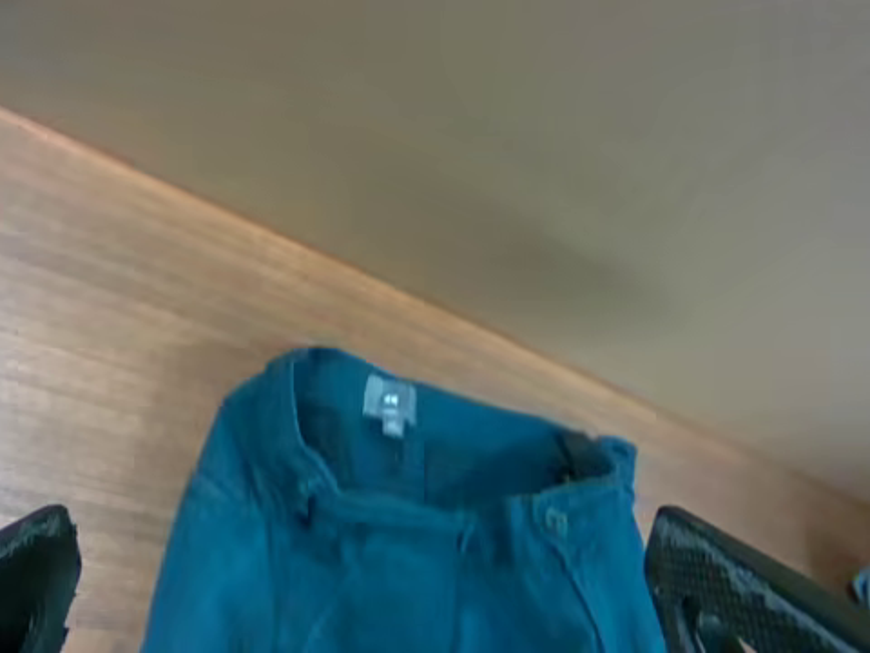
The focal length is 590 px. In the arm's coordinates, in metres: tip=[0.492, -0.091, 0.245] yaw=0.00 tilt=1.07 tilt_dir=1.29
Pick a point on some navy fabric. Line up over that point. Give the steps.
Navy fabric: at (441, 537)
Where the gripper would land: (129, 634)
Gap right in the picture ≈ 0.159 m
Gap up in the picture ≈ 0.055 m
Picture right, in the arm's axes = (cos(yaw), sin(yaw)) = (cos(0.00), sin(0.00)) = (1.000, 0.000)
Picture up, in the arm's axes = (-sin(yaw), cos(yaw)) = (0.000, 1.000)
Move = gap right * picture right + gap up * picture up = 0.159 * (1.000, 0.000) + 0.055 * (0.000, 1.000) = (0.159, 0.055) m
Goal = tip + move = (0.492, -0.091) + (0.159, 0.055) = (0.651, -0.036) m
Distance to move = sqrt(0.159^2 + 0.055^2) = 0.168 m
Lined up already (within 0.02 m)? 0.168 >= 0.02, so no
